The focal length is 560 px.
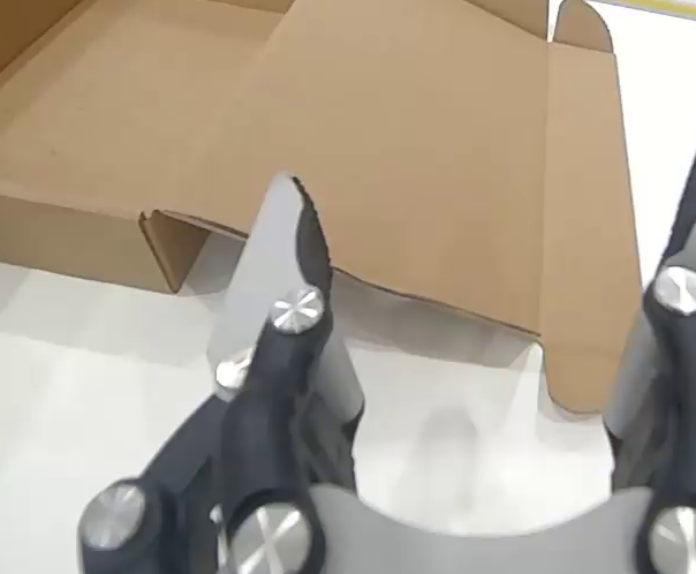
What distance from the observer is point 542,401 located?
0.945 feet

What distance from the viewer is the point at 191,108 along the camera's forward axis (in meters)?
0.412

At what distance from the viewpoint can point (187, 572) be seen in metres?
0.086

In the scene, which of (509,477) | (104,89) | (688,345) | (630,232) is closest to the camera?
(688,345)

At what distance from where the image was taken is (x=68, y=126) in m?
0.405

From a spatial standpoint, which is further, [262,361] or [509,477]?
[509,477]

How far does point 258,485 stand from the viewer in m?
0.076

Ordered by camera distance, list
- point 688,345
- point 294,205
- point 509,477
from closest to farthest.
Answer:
point 688,345 < point 294,205 < point 509,477

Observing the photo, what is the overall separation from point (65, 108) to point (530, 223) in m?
0.329

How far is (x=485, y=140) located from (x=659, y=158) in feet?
0.477

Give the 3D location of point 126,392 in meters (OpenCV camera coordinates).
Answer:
(-0.103, 0.049, 0.307)

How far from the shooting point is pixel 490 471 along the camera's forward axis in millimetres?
273

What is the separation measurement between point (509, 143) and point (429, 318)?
0.469 feet

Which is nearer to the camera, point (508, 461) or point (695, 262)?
point (695, 262)

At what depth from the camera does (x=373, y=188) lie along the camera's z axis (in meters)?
0.317

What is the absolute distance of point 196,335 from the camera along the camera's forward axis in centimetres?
32.0

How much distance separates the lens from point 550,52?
0.442m

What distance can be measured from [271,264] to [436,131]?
0.271 m

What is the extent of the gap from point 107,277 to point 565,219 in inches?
10.59

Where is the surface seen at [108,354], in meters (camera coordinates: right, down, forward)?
(-0.116, 0.032, 0.318)

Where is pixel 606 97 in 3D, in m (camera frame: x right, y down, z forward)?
(0.210, -0.152, 0.408)

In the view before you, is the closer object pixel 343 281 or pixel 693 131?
pixel 343 281

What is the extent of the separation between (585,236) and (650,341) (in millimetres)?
277
